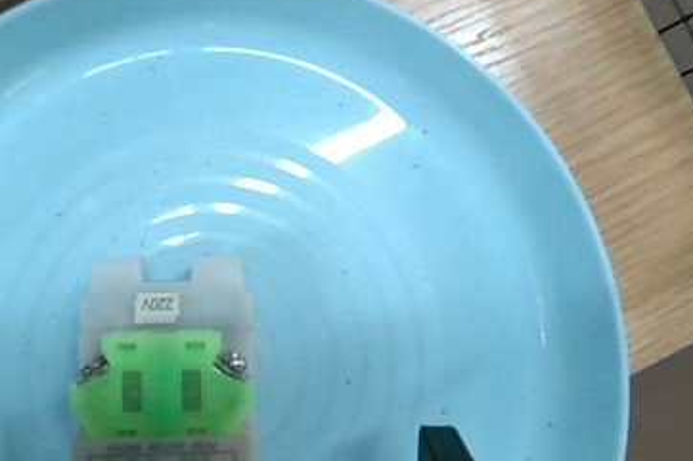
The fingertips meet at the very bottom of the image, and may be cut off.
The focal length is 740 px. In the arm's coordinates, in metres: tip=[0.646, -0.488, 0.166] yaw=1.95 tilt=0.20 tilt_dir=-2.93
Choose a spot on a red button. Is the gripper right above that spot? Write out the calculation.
Red button: pixel (163, 396)
Where the gripper would land: (204, 443)
Error right in the picture ≈ -0.007 m
Error up in the picture ≈ 0.014 m
Picture right, in the arm's axes = (cos(yaw), sin(yaw)) = (cos(1.95), sin(1.95)) = (-0.370, 0.929)
Picture up, in the arm's axes = (-sin(yaw), cos(yaw)) = (-0.929, -0.370)
Move = error right · picture right + error up · picture up = -0.007 · (-0.370, 0.929) + 0.014 · (-0.929, -0.370) = (-0.010, -0.012) m
New position = tip + move = (0.646, -0.488) + (-0.010, -0.012) = (0.636, -0.500) m
Length of the move = √((-0.010)² + (-0.012)²) = 0.016 m
Lined up (within 0.02 m)? 0.016 < 0.02, so yes
